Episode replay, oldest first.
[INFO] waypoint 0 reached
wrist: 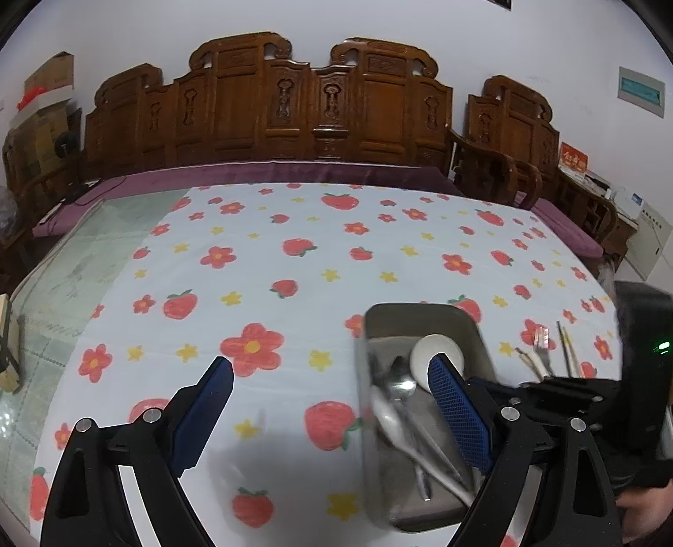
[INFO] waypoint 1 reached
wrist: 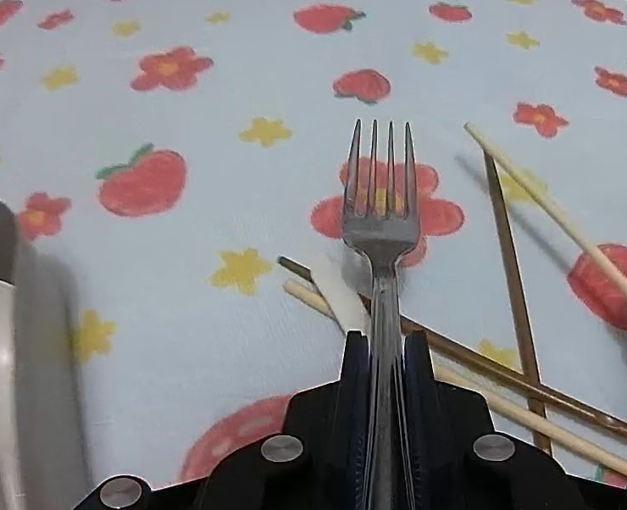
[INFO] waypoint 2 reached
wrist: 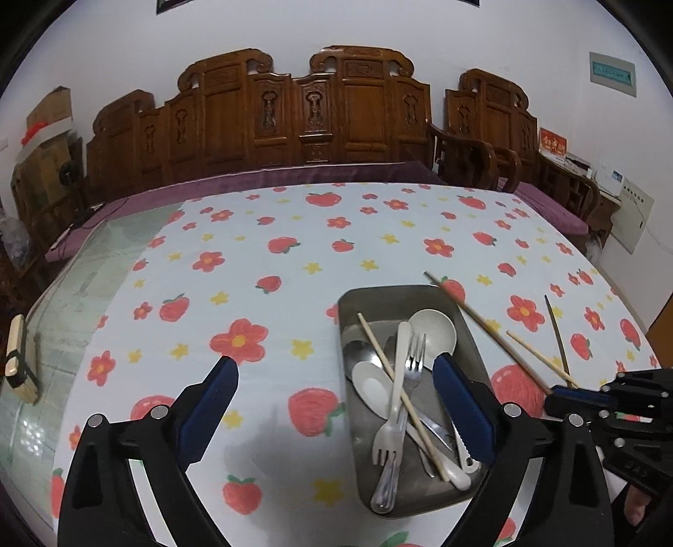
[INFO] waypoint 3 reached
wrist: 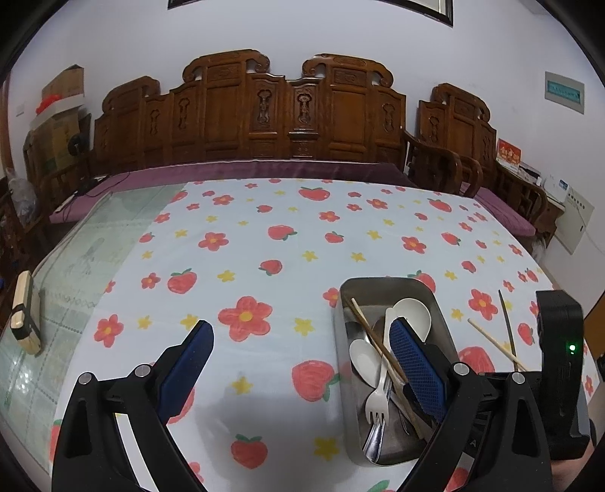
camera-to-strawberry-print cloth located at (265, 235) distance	0.425 m
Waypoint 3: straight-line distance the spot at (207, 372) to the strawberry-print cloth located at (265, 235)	0.268 m
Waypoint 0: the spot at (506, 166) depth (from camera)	0.720 m
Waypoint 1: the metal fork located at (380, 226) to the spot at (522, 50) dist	0.246 m
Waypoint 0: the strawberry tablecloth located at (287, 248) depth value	0.420 m
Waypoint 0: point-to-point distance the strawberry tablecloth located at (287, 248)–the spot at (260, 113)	1.013 m
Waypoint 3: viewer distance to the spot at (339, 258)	0.383 m
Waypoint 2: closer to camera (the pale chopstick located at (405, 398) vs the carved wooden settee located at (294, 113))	The pale chopstick
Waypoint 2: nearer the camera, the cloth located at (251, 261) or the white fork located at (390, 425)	The white fork
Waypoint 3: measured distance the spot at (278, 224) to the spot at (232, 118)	1.004 m
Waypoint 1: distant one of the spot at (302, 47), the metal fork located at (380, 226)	The spot at (302, 47)
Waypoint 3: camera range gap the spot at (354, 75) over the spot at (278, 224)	0.529 m
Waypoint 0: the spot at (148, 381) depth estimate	0.222 m
